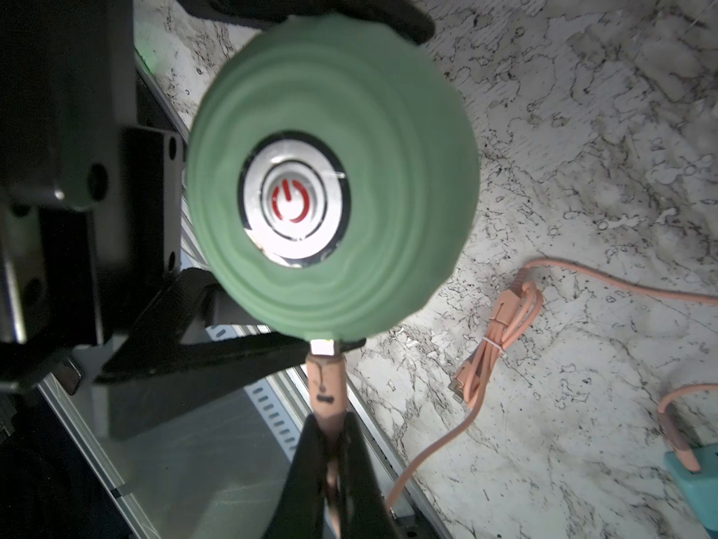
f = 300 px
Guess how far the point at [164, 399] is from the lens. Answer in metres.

0.079 metres

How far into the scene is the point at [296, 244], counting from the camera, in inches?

2.7 inches

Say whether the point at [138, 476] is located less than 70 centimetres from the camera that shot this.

yes

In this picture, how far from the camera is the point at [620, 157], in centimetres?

20.2 centimetres

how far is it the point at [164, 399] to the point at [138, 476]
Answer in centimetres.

57.2 centimetres

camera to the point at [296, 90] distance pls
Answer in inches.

2.4 inches

